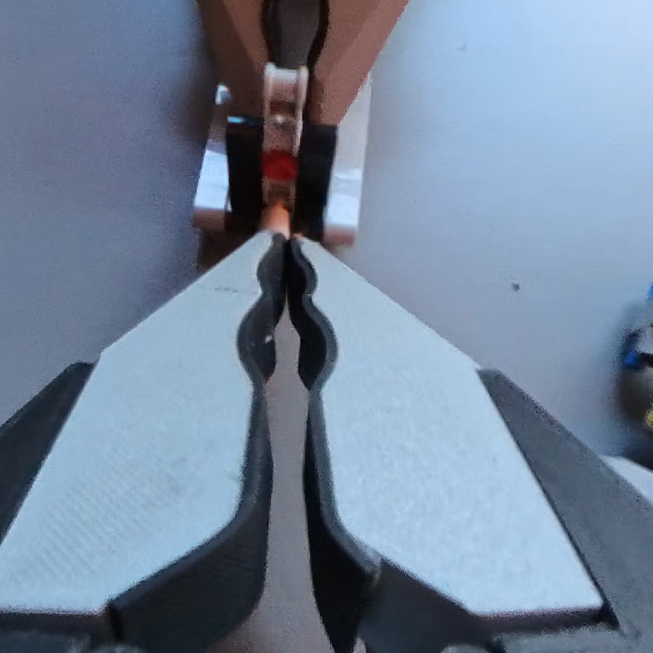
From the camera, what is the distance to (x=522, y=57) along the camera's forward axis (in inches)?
7.52

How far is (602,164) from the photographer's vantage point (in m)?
0.184

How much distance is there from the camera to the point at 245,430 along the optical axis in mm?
86

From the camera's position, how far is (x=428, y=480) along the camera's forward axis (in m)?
0.080

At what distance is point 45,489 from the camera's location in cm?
7.6

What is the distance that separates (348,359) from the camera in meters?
0.098

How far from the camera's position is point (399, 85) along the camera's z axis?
18.6 cm

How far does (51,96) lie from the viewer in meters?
0.178
